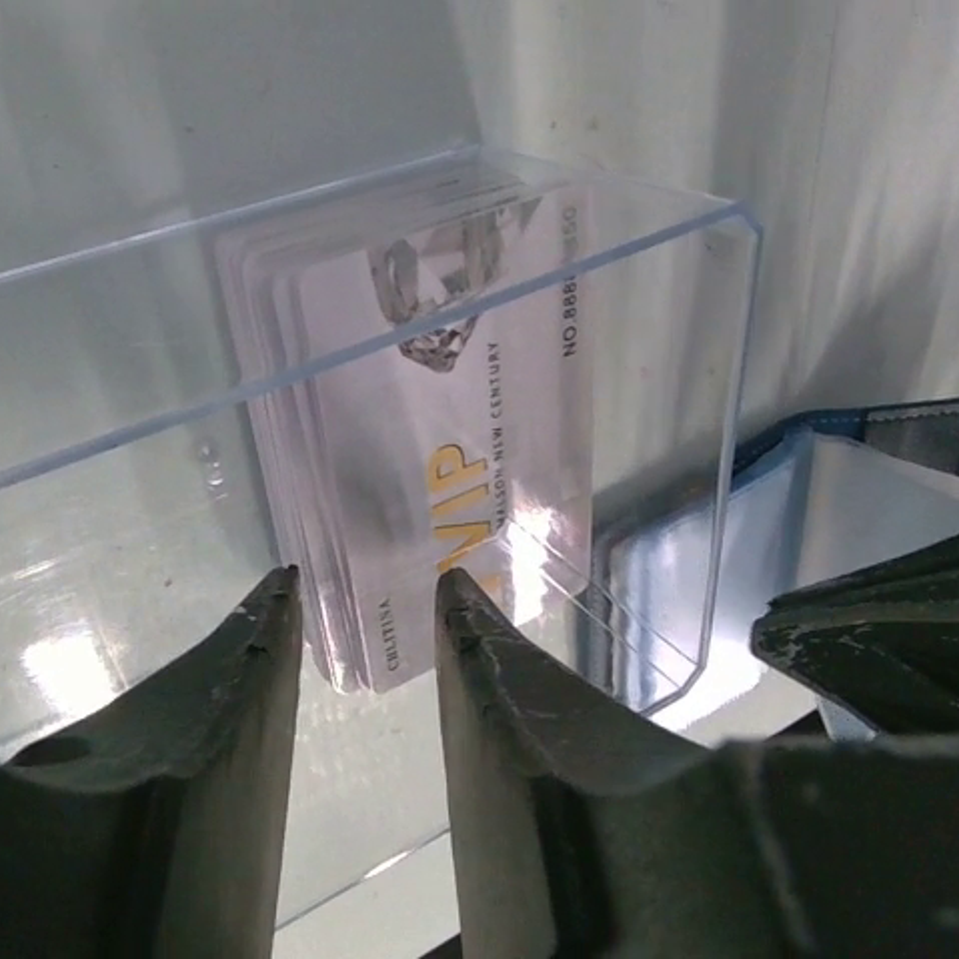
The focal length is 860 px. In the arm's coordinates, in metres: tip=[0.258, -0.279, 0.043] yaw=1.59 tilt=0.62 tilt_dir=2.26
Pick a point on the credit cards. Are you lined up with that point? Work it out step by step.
Credit cards: pixel (429, 399)
Spot straight below the gripper: (355, 578)
Gap right in the image ≈ 0.014 m
Gap up in the image ≈ 0.032 m
Image right, in the arm's axes = (cos(yaw), sin(yaw)) = (cos(1.59), sin(1.59)) = (-0.019, 1.000)
Image up, in the arm's axes = (-sin(yaw), cos(yaw)) = (-1.000, -0.019)
Move = gap right × image right + gap up × image up = 0.014 × (-0.019, 1.000) + 0.032 × (-1.000, -0.019) = (-0.032, 0.013) m
New position = tip + move = (0.258, -0.279) + (-0.032, 0.013) = (0.226, -0.266) m
Length of the move = √((-0.032)² + 0.013²) = 0.035 m
Lined up (within 0.02 m)? 0.035 ≥ 0.02, so no
